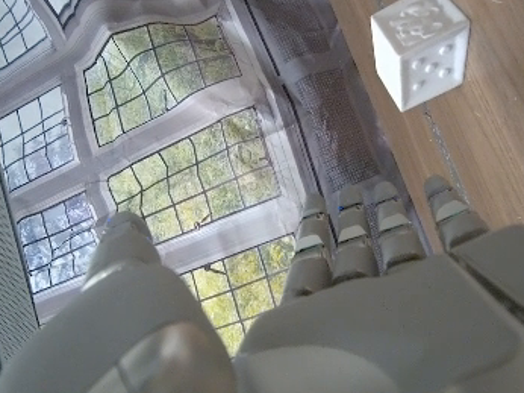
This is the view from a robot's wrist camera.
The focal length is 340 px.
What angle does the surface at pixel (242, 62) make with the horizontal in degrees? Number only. 71
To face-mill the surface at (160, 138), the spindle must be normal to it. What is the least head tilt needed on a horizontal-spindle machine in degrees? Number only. 8
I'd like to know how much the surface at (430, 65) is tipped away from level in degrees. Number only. 87
